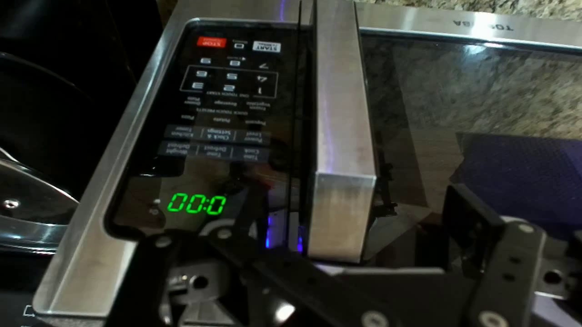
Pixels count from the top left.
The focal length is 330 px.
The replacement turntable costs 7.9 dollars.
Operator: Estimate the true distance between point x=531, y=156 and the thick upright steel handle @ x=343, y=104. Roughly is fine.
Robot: 128 millimetres
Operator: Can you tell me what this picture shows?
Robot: A black robotic gripper is close to the front of a stainless steel and black microwave, which appears upside down in the view.
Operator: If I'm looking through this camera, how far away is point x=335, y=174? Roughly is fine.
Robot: 128 millimetres
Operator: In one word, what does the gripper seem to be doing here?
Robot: Reaching
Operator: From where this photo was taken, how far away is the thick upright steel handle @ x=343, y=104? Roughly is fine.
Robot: 151 millimetres
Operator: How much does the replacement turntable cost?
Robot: 7.9 dollars
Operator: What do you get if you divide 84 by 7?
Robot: 84 divided by 7 is 12.
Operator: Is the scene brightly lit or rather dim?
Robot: It is rather dim, with dark areas and some reflections on the shiny surfaces.
